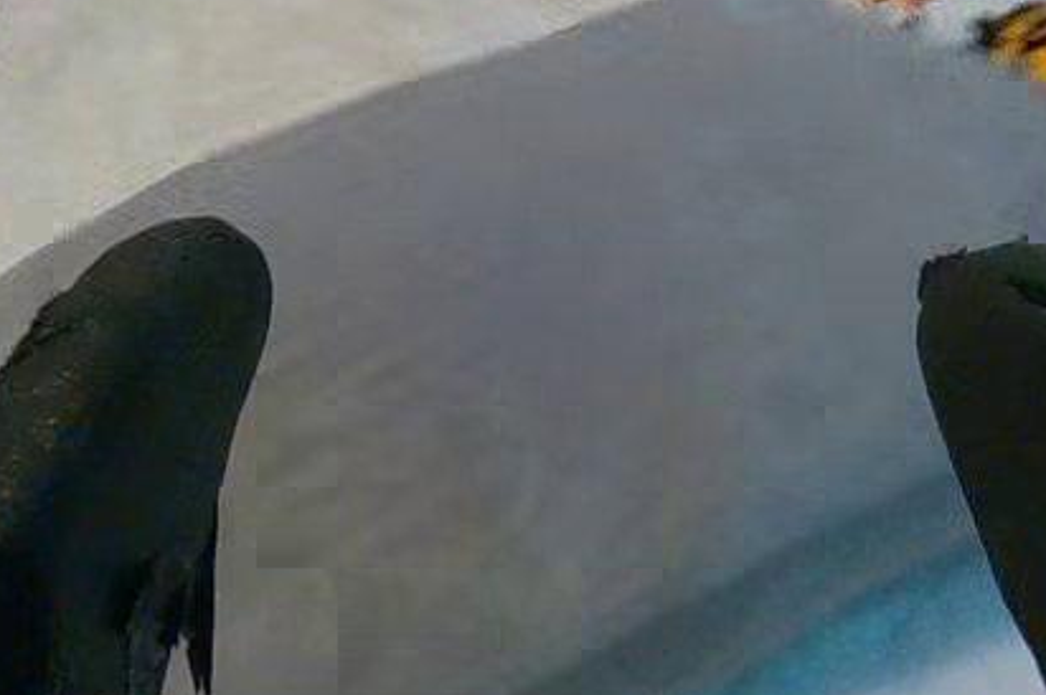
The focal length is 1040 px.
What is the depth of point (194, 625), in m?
0.086
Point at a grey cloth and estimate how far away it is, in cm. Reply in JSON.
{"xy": [587, 432], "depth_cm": 23.4}
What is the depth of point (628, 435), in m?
0.234
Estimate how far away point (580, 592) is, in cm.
22.6
